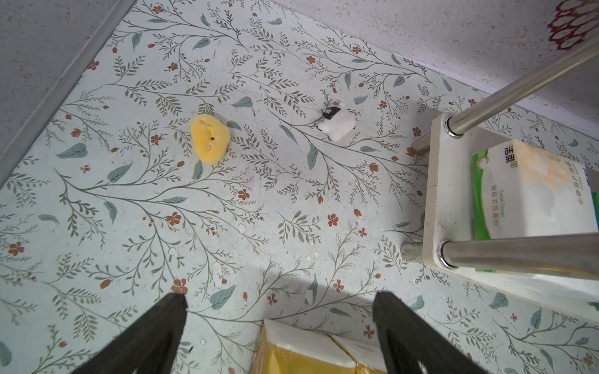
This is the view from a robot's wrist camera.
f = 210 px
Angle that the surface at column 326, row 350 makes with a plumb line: 0°
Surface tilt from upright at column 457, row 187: 87°
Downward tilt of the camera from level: 71°
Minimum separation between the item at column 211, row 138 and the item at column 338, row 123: 126 mm
